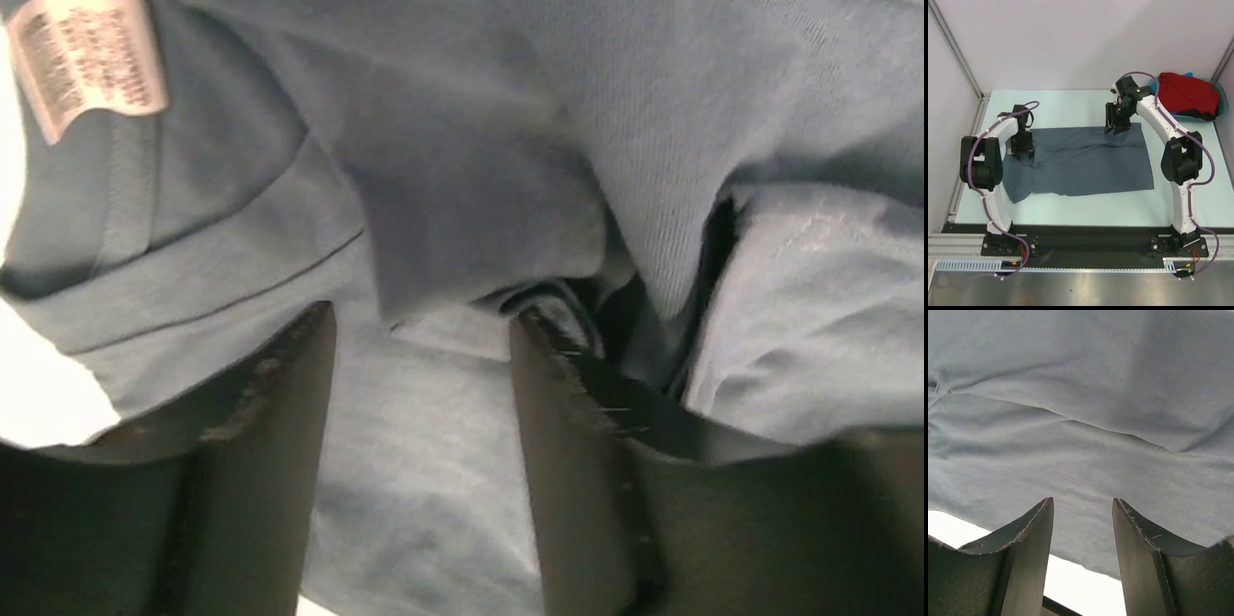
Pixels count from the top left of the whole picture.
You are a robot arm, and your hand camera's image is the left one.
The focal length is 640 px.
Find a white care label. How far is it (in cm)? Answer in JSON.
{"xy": [87, 64], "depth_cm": 12.6}
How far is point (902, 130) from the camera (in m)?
0.124
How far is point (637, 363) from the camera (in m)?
0.135
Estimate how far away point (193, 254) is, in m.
0.162
